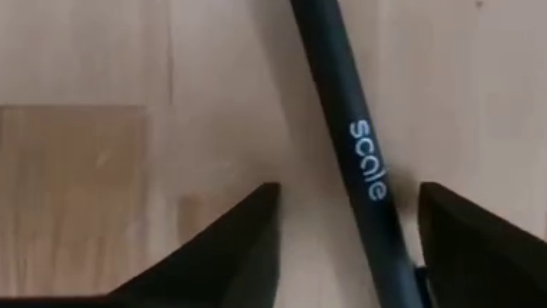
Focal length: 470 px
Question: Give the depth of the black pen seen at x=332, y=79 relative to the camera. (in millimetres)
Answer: It's 95 millimetres away.

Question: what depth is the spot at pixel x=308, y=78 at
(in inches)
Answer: 4.0 inches or so.

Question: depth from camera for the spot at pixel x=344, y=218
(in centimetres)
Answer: Close to 10.9 centimetres.

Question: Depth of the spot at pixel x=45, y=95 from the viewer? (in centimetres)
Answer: 10.3 centimetres, roughly.

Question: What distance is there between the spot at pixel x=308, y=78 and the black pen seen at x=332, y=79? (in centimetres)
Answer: Just about 0.7 centimetres.

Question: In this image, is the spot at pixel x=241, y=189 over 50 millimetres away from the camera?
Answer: yep

